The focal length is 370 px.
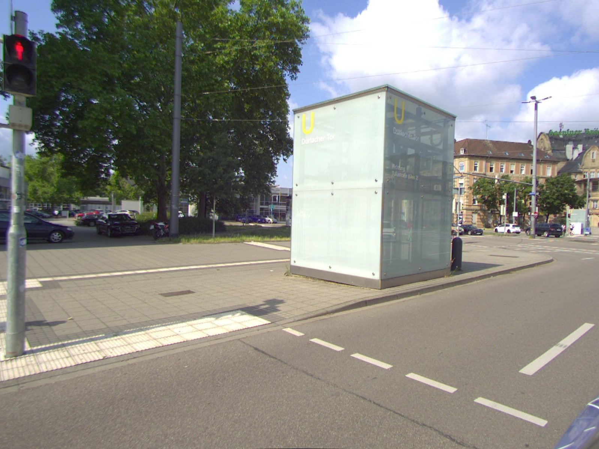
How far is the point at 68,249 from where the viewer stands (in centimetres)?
1399

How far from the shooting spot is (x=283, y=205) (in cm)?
939

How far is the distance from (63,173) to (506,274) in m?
24.7

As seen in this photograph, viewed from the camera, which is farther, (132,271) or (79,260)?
(79,260)

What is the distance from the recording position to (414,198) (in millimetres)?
8622

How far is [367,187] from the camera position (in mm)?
7771

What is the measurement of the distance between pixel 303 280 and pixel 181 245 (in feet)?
29.5

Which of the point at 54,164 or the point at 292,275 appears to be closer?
the point at 292,275

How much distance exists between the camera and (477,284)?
30.2 ft

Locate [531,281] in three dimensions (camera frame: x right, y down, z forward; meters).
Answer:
(6.19, 1.46, 9.91)

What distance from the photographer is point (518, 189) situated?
69.6 metres

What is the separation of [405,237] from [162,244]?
11611 mm

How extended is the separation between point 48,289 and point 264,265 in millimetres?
5696

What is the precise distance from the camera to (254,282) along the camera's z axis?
8542 mm

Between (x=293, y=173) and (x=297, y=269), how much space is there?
231 cm

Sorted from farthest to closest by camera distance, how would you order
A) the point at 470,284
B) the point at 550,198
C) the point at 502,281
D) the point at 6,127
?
the point at 550,198
the point at 6,127
the point at 502,281
the point at 470,284

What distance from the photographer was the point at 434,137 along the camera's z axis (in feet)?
30.0

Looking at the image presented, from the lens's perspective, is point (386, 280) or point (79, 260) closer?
point (386, 280)

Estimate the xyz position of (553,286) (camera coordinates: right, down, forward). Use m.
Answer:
(6.31, 1.48, 9.23)

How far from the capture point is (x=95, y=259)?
11464mm

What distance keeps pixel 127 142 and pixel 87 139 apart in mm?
2215

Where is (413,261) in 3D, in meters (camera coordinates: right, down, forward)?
(2.66, 0.83, 8.64)

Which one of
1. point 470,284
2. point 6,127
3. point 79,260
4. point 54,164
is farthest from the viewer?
point 6,127
